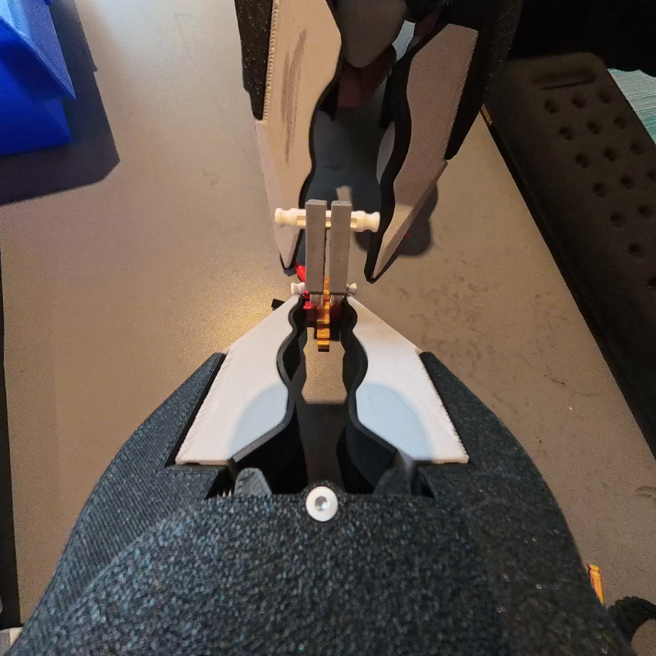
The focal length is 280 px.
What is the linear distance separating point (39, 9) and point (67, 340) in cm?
15.4

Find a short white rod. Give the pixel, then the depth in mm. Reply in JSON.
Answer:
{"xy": [367, 220], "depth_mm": 88}

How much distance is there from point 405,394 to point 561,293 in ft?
0.54

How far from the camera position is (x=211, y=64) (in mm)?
178

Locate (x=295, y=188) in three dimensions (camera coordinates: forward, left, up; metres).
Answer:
(0.120, 0.014, 0.061)

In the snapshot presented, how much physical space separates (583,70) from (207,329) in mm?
303

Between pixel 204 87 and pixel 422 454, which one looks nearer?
pixel 422 454

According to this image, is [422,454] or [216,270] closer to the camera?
[422,454]

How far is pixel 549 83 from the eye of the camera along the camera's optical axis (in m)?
0.18

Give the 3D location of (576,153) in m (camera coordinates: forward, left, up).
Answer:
(0.174, -0.157, 0.110)

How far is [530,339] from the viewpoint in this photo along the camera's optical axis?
0.17 m

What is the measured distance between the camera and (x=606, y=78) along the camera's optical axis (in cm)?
19.2

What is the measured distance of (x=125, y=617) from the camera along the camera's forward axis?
0.128 ft

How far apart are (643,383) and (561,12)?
241mm

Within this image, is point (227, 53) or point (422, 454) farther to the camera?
point (227, 53)

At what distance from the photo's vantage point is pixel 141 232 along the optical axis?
0.15 meters

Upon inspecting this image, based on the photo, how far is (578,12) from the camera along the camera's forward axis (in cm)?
18.2

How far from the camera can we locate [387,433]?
6.8cm
